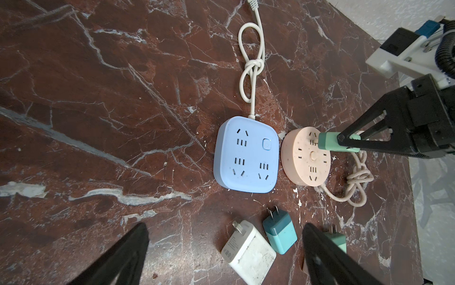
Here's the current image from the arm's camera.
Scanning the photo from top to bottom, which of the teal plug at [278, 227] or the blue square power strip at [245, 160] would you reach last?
The teal plug
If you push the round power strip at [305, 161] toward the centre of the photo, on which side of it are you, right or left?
Right
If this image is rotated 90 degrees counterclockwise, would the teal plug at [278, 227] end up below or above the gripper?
Above
